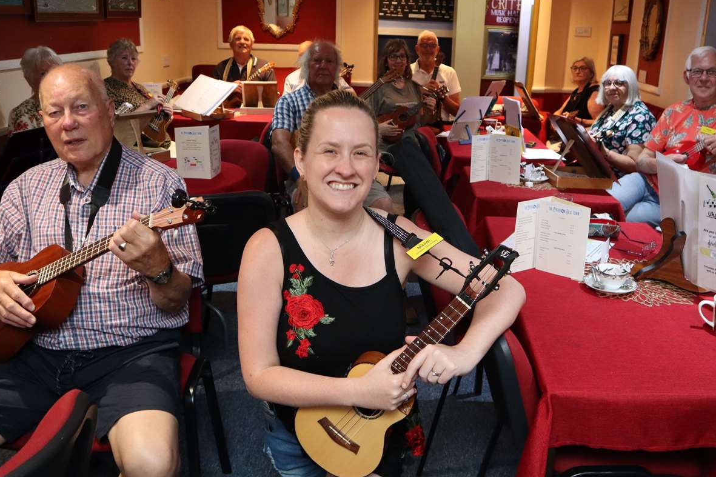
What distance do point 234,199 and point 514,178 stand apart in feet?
4.92

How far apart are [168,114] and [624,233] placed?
3234 millimetres

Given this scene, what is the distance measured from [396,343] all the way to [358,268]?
0.22m

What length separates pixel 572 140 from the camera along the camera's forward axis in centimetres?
316

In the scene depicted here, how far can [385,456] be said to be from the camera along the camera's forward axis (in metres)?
1.54

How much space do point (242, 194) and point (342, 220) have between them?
1.02 m

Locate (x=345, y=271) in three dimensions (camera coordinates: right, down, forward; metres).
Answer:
(-0.03, 0.08, 1.59)

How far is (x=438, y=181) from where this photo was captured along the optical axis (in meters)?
2.28

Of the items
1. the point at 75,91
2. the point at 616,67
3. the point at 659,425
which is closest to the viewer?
the point at 659,425

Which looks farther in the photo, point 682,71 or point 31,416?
point 682,71

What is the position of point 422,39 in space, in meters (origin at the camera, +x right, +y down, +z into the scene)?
(0.66, -2.03, 6.28)

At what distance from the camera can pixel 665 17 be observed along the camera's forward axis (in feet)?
20.4

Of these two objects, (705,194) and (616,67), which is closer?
(705,194)

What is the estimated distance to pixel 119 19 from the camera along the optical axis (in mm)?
6536

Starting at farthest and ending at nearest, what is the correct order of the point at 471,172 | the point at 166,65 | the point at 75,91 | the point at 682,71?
1. the point at 166,65
2. the point at 682,71
3. the point at 471,172
4. the point at 75,91

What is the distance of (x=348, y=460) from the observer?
150 cm

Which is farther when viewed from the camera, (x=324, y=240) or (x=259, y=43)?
(x=259, y=43)

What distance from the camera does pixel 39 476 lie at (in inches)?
36.8

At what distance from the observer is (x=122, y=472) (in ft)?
5.39

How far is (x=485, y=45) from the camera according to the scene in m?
9.29

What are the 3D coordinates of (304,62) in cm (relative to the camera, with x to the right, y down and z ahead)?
(-36, -118, 418)

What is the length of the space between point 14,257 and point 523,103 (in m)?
5.21

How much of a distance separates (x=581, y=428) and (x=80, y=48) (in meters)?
5.75
